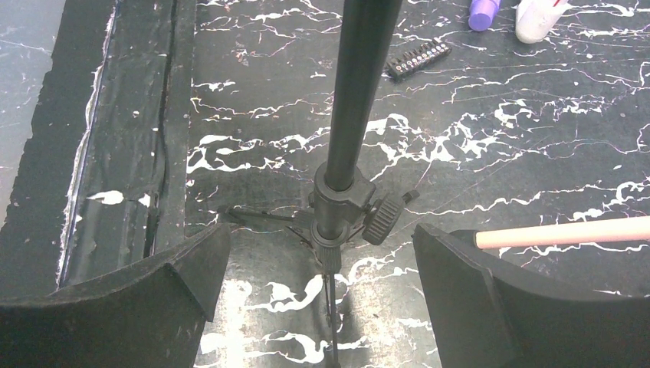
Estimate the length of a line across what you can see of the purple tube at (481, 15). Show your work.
Real size ≈ 2.7 cm
Edge pixels: (470, 15), (495, 15)
Size in pixels = 495 - 470 = 25 px
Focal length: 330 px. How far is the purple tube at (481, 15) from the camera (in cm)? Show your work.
Distance = focal length · real size / size in pixels = 330 · 2.7 / 25 = 35.6 cm
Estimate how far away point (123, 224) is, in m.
0.29
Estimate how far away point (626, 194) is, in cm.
31.0
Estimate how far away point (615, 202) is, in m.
0.31
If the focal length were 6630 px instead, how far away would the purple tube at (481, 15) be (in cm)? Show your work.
Distance = focal length · real size / size in pixels = 6630 · 2.7 / 25 = 716.0 cm
